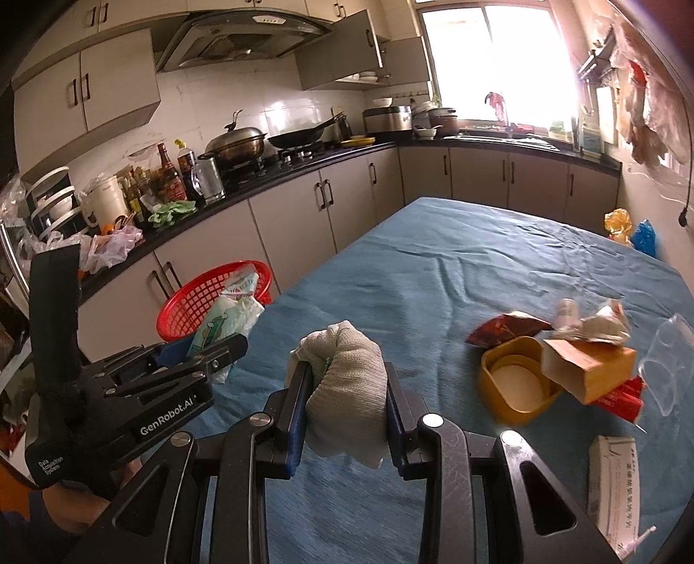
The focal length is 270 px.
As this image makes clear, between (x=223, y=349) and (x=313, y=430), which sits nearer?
(x=313, y=430)

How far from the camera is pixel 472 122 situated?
153.5 cm

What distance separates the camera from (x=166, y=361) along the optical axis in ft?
0.561

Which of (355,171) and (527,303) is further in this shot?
(355,171)

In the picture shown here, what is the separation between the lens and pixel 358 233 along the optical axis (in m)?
1.471

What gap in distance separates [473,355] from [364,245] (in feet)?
0.859

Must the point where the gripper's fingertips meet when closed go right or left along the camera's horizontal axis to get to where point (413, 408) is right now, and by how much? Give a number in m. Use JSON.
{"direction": "right", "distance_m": 0.023}

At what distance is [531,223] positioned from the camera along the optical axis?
1.358ft

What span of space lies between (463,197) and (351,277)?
1.460 m

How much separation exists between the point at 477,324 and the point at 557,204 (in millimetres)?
1440

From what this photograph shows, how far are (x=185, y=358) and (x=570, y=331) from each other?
0.310 metres

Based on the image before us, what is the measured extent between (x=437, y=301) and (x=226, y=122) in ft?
4.959

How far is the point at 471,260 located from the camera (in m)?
0.345

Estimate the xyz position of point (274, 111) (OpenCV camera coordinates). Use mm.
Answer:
(-431, -1194, 1346)

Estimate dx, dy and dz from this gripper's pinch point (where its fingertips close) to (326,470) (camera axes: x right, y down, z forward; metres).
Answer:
(-0.012, 0.087, 0.033)

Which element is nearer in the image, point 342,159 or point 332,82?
point 342,159

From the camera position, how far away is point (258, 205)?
93.2cm

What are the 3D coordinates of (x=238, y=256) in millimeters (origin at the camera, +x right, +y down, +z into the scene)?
(-383, -159, 928)

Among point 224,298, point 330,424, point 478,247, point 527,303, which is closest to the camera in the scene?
point 330,424

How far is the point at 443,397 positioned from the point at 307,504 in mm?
134

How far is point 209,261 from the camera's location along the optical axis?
2.761 ft

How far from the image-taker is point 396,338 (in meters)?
0.257

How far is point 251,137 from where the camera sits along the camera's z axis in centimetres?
97.3

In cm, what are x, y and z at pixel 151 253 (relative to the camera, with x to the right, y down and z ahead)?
(-59.1, -14.1, 66.4)

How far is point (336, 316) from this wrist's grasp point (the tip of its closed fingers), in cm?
17.0

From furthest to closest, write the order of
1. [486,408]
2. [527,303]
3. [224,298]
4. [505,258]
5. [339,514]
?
1. [505,258]
2. [527,303]
3. [224,298]
4. [486,408]
5. [339,514]

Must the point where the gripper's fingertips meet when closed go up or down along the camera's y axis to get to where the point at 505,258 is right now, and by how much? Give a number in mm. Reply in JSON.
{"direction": "up", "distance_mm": 96}
